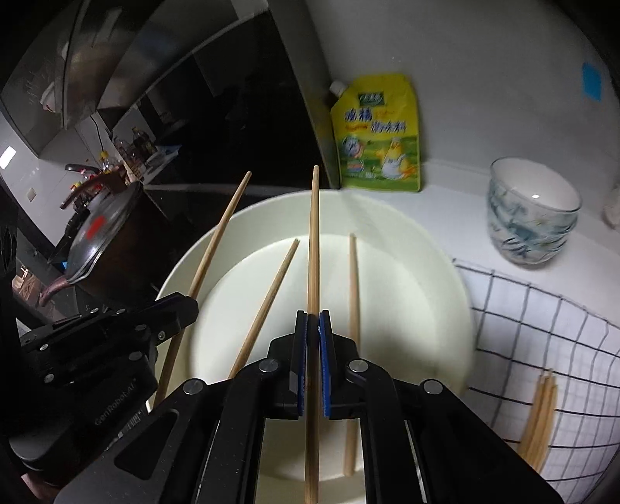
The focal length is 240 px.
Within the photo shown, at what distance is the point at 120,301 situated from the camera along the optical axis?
249 millimetres

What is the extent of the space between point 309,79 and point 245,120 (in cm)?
12.2

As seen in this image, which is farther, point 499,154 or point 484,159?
point 484,159

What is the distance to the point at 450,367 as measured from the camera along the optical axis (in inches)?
5.32

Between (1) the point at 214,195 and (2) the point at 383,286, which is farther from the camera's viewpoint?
(1) the point at 214,195

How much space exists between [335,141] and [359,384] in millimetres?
339

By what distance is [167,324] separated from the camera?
0.11 meters

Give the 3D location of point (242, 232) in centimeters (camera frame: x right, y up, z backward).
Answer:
(-8.1, 3.7, -27.3)

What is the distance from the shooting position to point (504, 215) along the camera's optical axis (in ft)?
0.58

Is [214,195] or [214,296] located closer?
[214,296]

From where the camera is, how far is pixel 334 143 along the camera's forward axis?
0.33 meters

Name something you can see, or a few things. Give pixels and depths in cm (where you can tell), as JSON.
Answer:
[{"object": "checked cloth", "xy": [523, 310]}, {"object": "yellow pouch", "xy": [378, 136], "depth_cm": 28.9}, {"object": "wooden chopstick", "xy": [210, 252]}, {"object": "wide white basin", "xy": [446, 271], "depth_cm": 15.8}, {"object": "patterned bowl", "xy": [531, 213]}]

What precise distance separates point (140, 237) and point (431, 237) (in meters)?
0.33

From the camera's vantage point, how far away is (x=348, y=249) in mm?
256

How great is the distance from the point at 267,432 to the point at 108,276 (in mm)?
258

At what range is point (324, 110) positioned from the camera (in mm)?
280

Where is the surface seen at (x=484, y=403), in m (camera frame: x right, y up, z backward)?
(0.155, -0.125, -0.145)

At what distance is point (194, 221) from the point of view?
442mm
